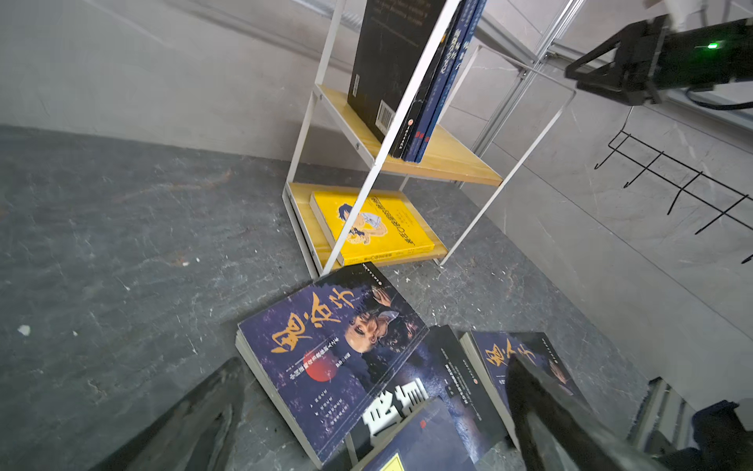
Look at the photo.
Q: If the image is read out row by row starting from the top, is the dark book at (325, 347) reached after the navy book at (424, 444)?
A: No.
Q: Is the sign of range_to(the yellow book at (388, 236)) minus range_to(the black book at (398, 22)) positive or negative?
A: Positive.
